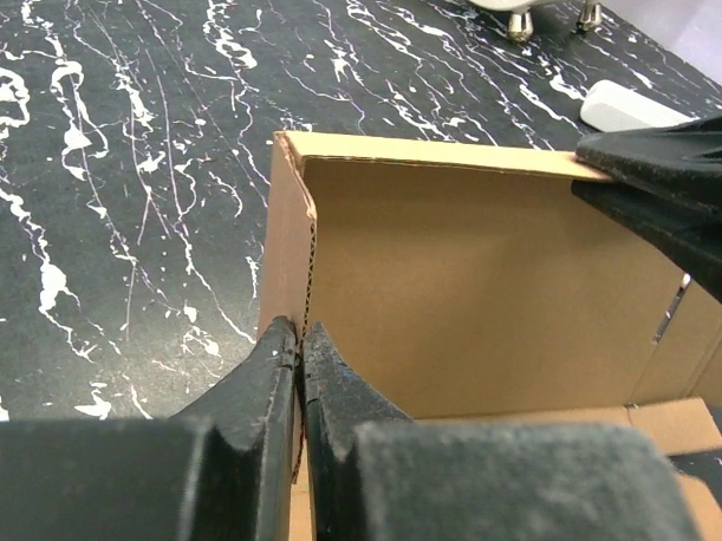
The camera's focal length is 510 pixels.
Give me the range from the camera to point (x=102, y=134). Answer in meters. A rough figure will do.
It's about 0.30 m away.

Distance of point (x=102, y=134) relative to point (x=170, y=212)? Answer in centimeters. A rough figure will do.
About 8 cm apart.

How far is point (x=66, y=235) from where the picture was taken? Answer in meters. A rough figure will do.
The depth is 0.25 m.

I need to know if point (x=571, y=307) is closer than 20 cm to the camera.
No.

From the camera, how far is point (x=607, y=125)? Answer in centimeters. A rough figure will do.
Roughly 47 cm.

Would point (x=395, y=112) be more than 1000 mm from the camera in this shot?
No.

